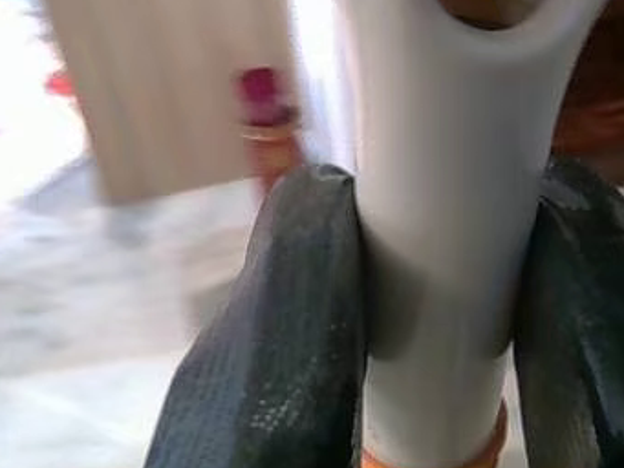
Q: How far back from the lens is the point at (498, 220)?
A) 0.08 m
B) 0.52 m
C) 0.14 m
D) 0.27 m
A: A
Q: Determine whether the point at (418, 222) is positioned at a distance of less than 0.1 m from the camera.
A) Yes
B) No
A: A
Q: I want to know how far the point at (423, 116) is from the camera.
A) 0.07 m
B) 0.12 m
A: A
Q: Any idea how far the point at (484, 143) is from the point at (403, 300)? A rough figure will do.
A: 0.02 m
Q: How far does the camera sit from the point at (484, 143)?
A) 0.15 m
B) 0.07 m
C) 0.33 m
A: B
Q: Give me the range from the camera to the point at (403, 300).
A) 0.13 m
B) 0.08 m
C) 0.05 m
D) 0.03 m
A: B
Q: depth from camera for the point at (549, 214)
A) 0.16 m
B) 0.70 m
C) 0.34 m
D) 0.08 m
A: D
Q: What's the z-distance of the point at (418, 165) from the camera?
A) 0.07 m
B) 0.12 m
A: A
